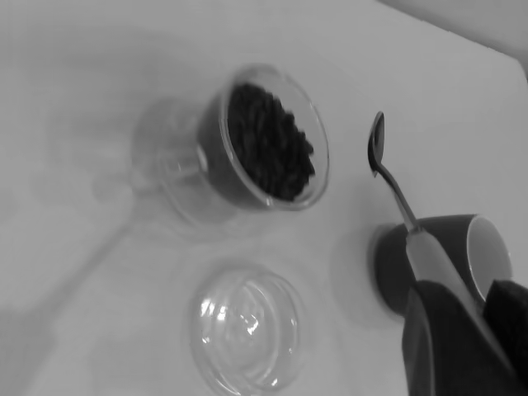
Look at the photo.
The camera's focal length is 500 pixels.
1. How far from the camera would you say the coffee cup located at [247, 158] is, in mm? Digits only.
283
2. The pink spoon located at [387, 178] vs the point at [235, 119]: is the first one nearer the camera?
No.
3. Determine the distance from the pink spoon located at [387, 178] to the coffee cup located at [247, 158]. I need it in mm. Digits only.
255
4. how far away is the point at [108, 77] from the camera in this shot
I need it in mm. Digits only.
324
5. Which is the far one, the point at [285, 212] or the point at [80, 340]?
point at [285, 212]
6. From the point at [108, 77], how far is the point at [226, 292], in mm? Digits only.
160
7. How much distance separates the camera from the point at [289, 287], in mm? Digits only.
384
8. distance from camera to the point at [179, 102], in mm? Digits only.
358
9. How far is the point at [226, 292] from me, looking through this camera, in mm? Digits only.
346
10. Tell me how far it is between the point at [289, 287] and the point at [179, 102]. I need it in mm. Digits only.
159
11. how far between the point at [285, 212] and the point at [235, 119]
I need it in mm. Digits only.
134
